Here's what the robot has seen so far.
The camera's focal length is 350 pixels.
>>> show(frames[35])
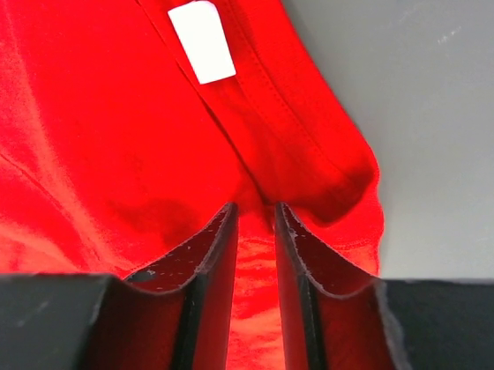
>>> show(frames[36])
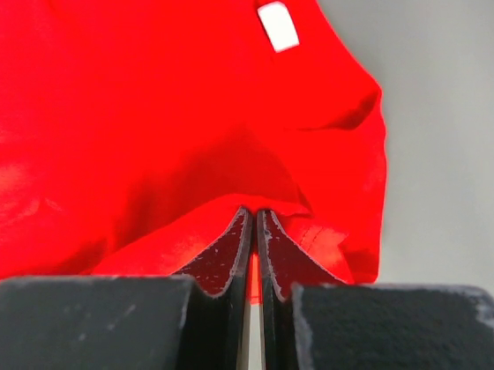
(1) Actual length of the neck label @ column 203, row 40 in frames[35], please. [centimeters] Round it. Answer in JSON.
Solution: {"estimate_cm": 3}
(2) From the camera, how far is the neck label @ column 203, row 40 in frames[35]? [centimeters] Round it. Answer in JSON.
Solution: {"estimate_cm": 11}
